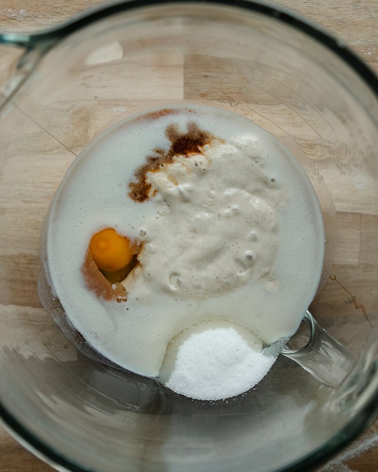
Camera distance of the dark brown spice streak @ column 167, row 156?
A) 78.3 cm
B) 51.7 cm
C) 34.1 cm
C
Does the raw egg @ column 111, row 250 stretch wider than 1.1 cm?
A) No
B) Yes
B
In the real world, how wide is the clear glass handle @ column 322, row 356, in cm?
2.3 cm
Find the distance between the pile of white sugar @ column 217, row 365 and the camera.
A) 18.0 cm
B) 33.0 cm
B
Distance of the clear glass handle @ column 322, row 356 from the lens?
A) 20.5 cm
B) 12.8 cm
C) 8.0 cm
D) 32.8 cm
D
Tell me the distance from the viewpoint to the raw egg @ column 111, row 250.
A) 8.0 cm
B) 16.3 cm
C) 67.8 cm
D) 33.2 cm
D
